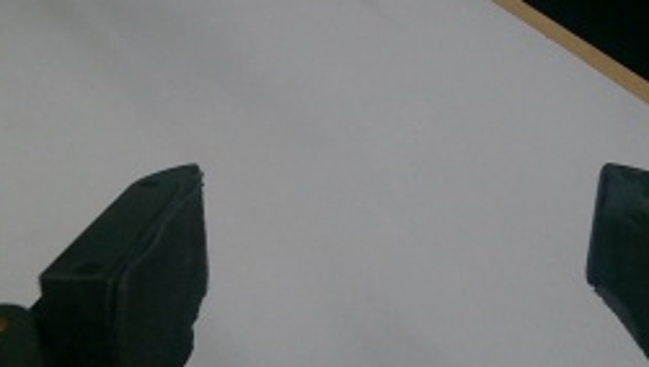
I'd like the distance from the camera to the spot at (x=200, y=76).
I'd estimate 11.6 in.

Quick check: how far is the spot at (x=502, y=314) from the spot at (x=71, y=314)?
That's roughly 7.7 in.

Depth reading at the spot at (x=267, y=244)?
8.9 in or so.

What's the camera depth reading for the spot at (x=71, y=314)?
I'd estimate 2.6 in.

